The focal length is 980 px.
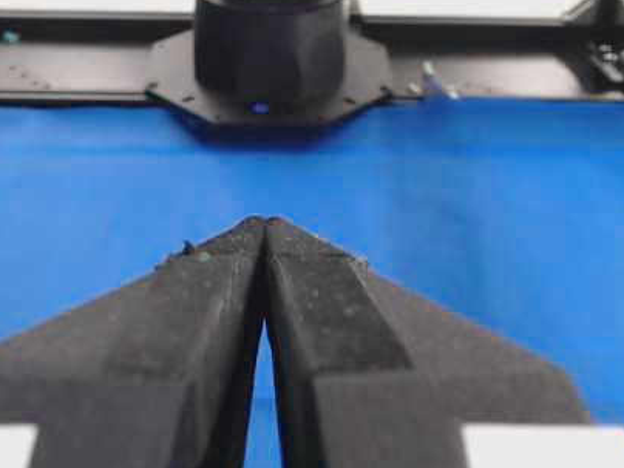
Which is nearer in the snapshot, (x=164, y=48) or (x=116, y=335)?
(x=116, y=335)

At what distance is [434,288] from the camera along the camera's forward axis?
2.048ft

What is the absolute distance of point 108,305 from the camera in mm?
114

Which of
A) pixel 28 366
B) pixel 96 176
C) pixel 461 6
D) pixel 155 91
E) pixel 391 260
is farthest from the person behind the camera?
pixel 461 6

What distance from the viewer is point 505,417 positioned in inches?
3.33

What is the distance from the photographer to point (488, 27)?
3.055 feet

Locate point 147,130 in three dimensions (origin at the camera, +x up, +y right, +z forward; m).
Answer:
(0.081, -0.128, 0.760)

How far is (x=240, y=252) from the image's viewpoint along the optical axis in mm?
140

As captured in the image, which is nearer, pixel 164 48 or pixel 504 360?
pixel 504 360

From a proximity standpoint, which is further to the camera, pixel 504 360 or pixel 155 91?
pixel 155 91

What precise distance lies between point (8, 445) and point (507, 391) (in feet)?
0.141

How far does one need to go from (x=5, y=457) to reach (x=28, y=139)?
0.706m

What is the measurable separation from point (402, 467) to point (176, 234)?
58.4cm

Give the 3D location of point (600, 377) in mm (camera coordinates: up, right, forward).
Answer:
(-80, 161, 563)

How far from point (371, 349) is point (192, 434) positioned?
0.020m

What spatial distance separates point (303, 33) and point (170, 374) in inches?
26.34

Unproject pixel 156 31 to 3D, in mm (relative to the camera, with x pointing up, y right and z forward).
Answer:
(191, -146, 916)

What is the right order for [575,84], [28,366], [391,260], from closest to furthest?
[28,366] < [391,260] < [575,84]

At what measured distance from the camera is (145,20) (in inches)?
35.93

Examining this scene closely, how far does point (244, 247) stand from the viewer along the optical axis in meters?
0.143

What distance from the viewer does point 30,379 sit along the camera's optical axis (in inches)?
3.55

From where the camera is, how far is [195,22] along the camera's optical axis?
0.775 m

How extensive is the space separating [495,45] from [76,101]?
1.300 feet
